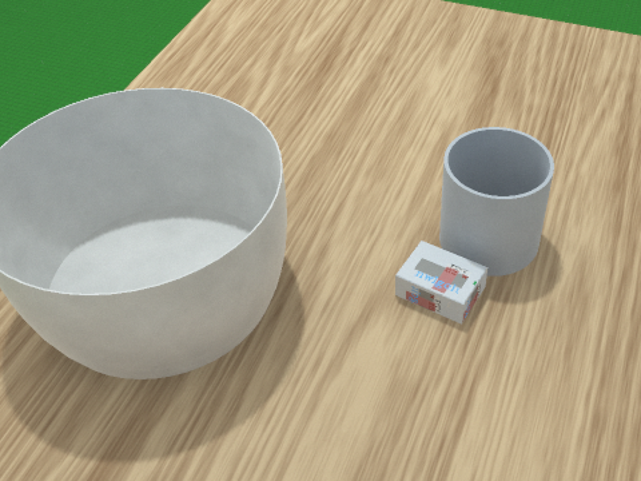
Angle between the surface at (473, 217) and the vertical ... 0°
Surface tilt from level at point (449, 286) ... 0°
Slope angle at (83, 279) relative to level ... 0°
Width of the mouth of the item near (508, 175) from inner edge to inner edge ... 9.3 cm
